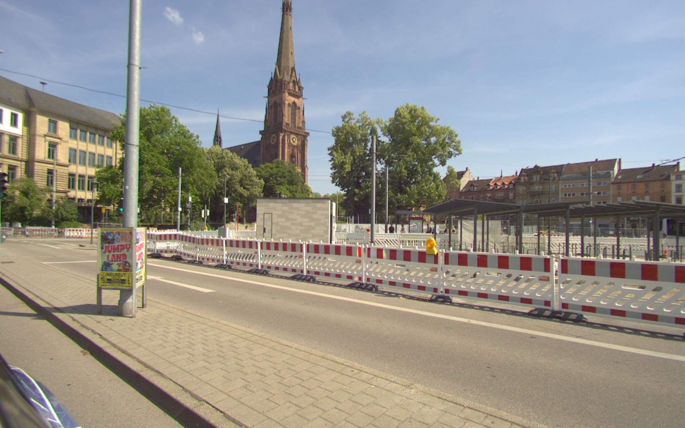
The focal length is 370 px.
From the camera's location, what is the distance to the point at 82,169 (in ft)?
217

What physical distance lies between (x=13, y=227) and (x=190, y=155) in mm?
25765

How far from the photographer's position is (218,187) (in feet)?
231

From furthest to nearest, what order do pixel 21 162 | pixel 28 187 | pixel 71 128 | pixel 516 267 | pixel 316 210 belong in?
pixel 71 128
pixel 21 162
pixel 28 187
pixel 316 210
pixel 516 267

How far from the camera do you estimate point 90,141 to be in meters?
67.7

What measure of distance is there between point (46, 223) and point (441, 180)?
5822 cm

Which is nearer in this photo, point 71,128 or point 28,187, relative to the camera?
point 28,187

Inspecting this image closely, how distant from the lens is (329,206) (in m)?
18.0

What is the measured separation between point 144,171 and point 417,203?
41222mm

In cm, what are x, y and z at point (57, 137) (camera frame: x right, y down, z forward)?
(-4815, -1251, 6098)

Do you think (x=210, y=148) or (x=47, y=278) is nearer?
(x=47, y=278)

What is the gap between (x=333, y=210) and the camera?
1972cm

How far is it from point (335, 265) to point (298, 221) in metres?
2.89

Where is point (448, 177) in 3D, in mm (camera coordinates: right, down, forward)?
(17604, -5822, 61061)

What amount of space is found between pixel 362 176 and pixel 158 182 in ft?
112

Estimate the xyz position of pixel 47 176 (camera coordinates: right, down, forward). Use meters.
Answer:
(-48.94, -6.09, 59.92)

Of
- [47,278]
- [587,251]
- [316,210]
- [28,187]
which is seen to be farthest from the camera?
[28,187]

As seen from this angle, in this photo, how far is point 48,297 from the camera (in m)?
6.57

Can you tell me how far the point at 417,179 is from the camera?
61022 millimetres

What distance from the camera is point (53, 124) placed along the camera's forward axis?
199 feet

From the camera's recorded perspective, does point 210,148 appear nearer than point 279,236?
No

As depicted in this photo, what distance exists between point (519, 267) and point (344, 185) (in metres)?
53.1

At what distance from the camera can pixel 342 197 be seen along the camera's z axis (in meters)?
63.7
